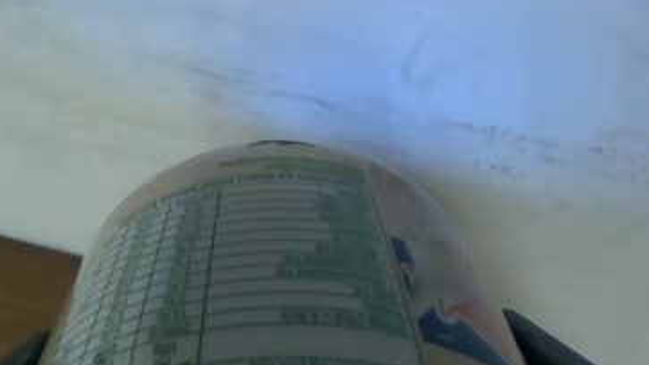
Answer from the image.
Which is nearest the camera out of the point at [504, 284] and the point at [328, 27]?
The point at [328, 27]
How much distance separates the camera from the point at [351, 281] (m)? A rough figure will do.
Roughly 0.07 m
Given the point at [238, 333] and the point at [572, 196], return the one closer to the camera.
The point at [238, 333]
Give me the depth of the point at [279, 105]. Answer in m. A rough figure will do.
Roughly 0.21 m
Tell me how far into the scene the point at [133, 60] sits, measured from the camera. Answer in m. A rough figure will do.
Roughly 0.20 m
What is the direct line distance between the point at [328, 27] and the point at [351, 281] (m)? A rough figure will do.
Roughly 0.13 m
